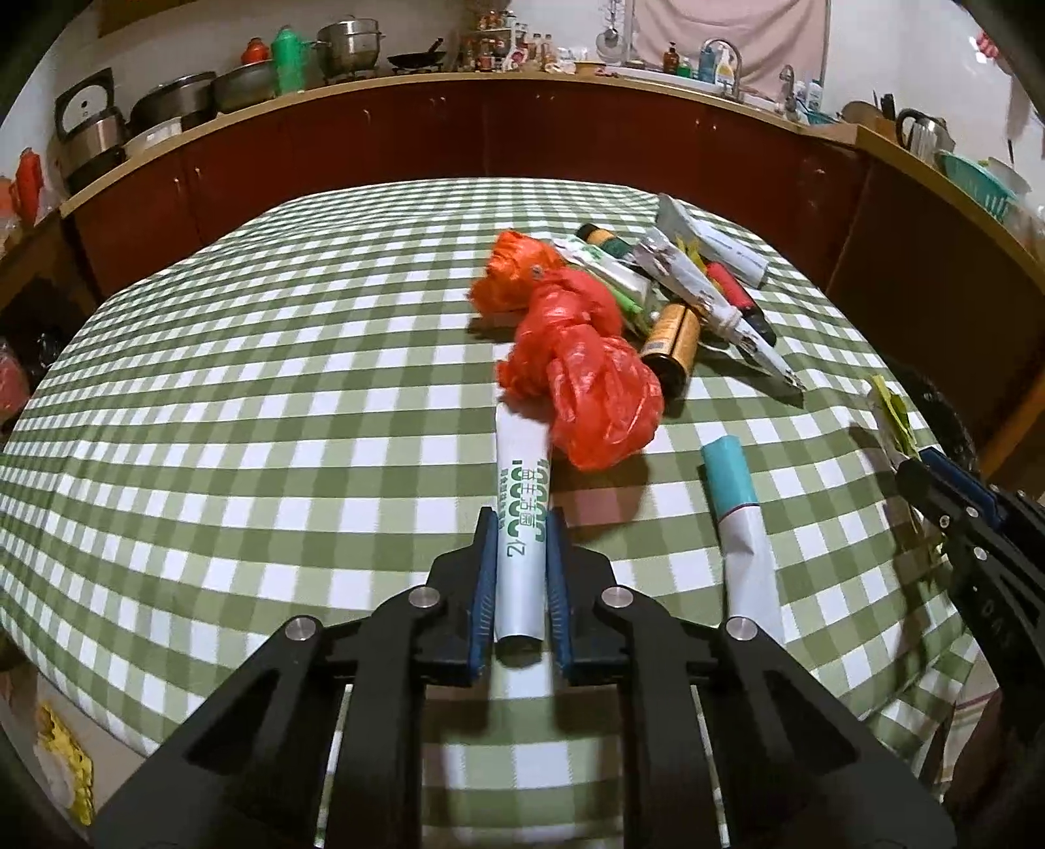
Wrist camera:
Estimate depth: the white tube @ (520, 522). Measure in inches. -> The depth is 4.4 in.
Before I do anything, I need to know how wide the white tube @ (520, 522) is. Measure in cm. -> 1.3 cm, roughly.
